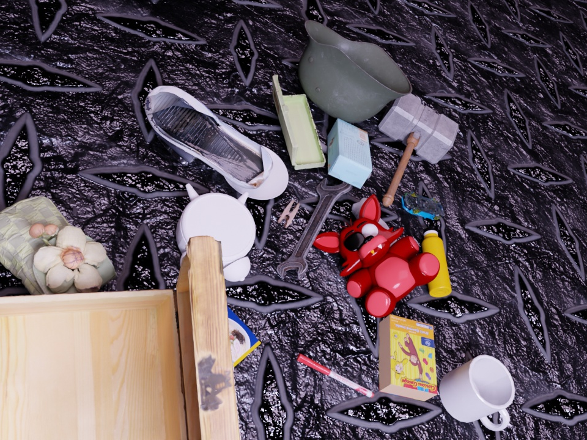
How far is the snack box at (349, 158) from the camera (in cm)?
114.9
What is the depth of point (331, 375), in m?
0.912
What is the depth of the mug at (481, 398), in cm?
96.3
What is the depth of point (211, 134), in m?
1.003
